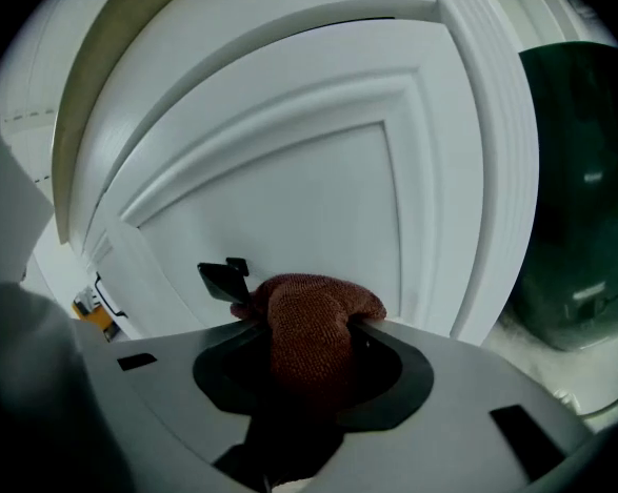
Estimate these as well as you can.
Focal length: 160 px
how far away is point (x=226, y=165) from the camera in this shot From where the picture was taken, point (x=226, y=165) is about 7.1 cm away.
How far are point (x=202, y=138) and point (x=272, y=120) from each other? Point (x=272, y=120) lies at a distance from point (x=202, y=138) of about 4.0 cm.
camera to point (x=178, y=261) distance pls The z-distance from the camera to point (x=178, y=261) is 11.2 cm.
